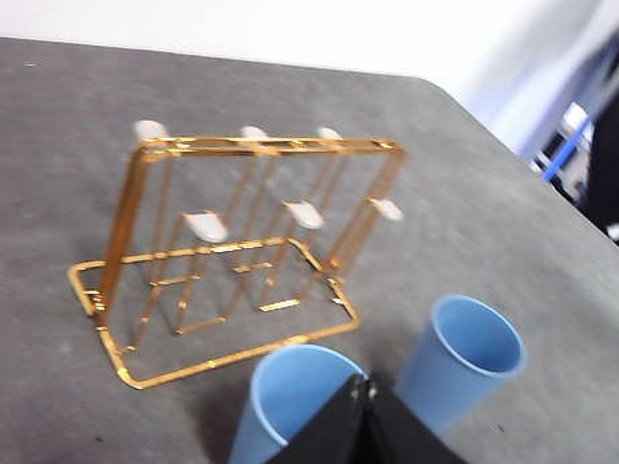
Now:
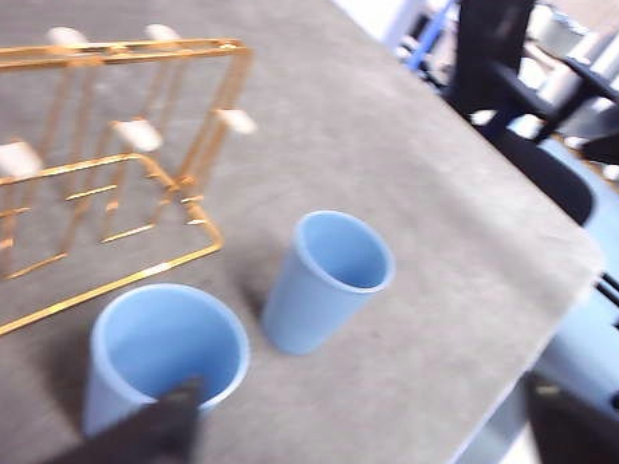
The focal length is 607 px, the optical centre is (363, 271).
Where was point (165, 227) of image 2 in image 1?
[311, 304]
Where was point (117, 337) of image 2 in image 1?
[269, 388]
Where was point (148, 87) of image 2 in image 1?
[308, 184]
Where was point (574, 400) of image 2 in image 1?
on the gripper
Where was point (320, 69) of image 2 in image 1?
[458, 175]
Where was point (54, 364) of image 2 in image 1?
[206, 412]
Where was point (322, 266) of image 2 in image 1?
[453, 347]
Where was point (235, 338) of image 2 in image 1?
hidden
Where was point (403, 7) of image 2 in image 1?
[538, 127]
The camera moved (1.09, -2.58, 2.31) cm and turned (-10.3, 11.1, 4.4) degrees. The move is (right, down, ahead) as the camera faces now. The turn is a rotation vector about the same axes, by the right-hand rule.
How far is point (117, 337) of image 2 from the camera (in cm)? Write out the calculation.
Match in image 1: (269, 388)
Lens distortion: small
Without the rotation = (269, 388) rotated by (10.3, -11.1, -4.4) degrees = (152, 292)
Parallax in y = 292 − 337 = -45 px
Pixels from centre = 292 − 271 = 21 px
Depth = (focal length × move down − pixels from centre × move ahead) / parallax = (607 × (-2.58) − 21 × 2.31) / (-45) = (-1566.06 − 48.51) / (-45) = -1614.57 / (-45) = 35.9 cm
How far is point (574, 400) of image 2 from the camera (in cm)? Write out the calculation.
Match in image 1: it moves with the camera, so can't triangulate
Estimated depth ≈ 11.4 cm
